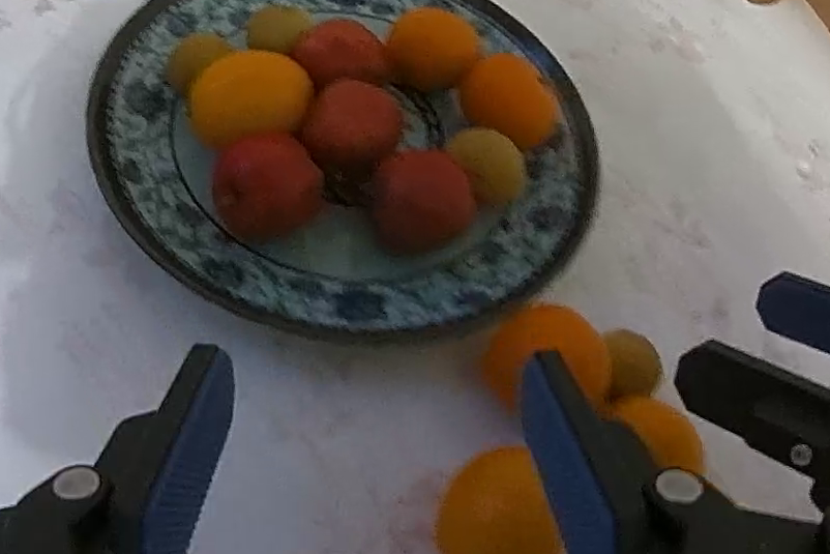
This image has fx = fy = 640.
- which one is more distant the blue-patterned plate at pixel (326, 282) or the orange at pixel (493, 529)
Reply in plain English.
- Ranking the blue-patterned plate at pixel (326, 282) and the orange at pixel (493, 529) by depth, the farther comes out as the blue-patterned plate.
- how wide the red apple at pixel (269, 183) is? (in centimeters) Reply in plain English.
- The red apple at pixel (269, 183) has a width of 3.0 cm.
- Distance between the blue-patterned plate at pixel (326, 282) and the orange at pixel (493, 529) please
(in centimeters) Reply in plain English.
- Between the blue-patterned plate at pixel (326, 282) and the orange at pixel (493, 529), the distance is 8.4 cm.
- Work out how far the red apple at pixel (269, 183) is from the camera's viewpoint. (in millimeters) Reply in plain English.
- Measured from the camera, the red apple at pixel (269, 183) is 170 mm away.
